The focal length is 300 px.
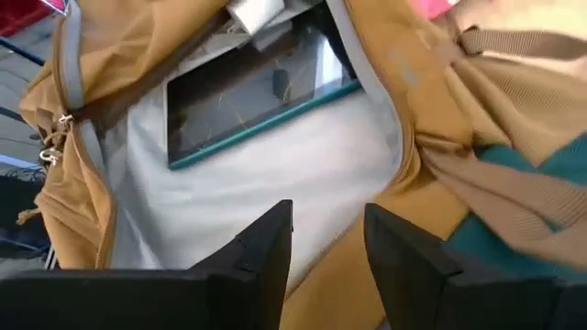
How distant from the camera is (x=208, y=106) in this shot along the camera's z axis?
272mm

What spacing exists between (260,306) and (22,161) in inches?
123.39

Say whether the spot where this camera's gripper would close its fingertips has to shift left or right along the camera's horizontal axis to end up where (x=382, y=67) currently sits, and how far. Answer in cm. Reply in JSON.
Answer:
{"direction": "right", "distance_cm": 4.8}

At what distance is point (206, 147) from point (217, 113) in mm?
34

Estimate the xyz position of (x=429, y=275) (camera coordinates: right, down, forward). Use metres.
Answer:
(0.028, 0.023, 0.062)

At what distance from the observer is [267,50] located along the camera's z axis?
0.272 m

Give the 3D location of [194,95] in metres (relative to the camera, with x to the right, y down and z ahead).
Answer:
(-0.097, -0.069, 0.284)

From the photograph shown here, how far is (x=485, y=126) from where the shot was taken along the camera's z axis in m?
0.163

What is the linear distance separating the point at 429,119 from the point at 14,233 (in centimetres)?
271.4

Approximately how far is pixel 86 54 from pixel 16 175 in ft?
8.644

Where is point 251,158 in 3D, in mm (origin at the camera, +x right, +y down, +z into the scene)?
(-34, -7, 228)

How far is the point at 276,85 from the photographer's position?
25.1 cm

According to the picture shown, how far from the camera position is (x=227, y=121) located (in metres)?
0.255

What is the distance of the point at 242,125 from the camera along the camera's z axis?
0.808 ft

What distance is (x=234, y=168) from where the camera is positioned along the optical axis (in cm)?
22.9

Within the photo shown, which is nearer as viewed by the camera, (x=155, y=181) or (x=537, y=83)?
(x=537, y=83)

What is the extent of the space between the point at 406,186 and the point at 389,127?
0.145ft

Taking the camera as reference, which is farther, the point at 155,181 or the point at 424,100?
the point at 155,181

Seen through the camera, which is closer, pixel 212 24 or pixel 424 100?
pixel 424 100

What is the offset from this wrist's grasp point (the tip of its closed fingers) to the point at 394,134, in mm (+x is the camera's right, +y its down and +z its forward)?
(52, -40, 76)

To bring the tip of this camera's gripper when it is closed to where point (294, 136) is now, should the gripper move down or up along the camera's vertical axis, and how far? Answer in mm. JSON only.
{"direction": "up", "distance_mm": 43}

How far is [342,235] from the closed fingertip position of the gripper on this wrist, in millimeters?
62

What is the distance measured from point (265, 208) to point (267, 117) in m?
0.078

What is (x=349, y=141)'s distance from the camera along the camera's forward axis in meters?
0.202

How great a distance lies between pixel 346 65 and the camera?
229 mm
